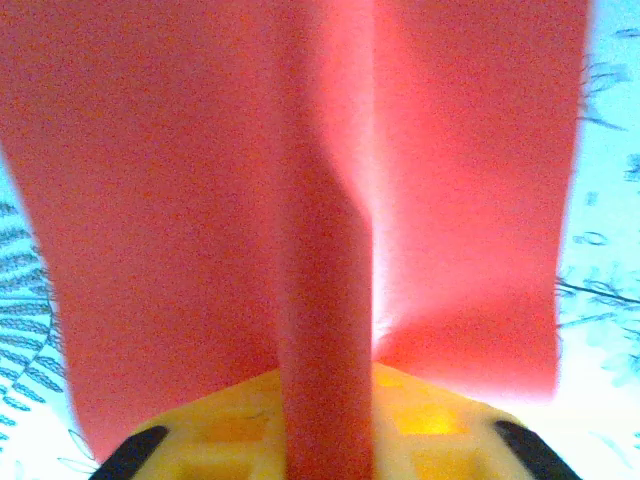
Is the separation between the sheet at [151, 200] and the camera under 7 in? Answer yes or no.
Yes.

depth of the surface at [169, 88]
Answer in inches. Leave out the unit.
3.4

Between the surface at [99, 268] and the sheet at [151, 200], what's the distance? Answer in inches. Leave out the unit.
0.8

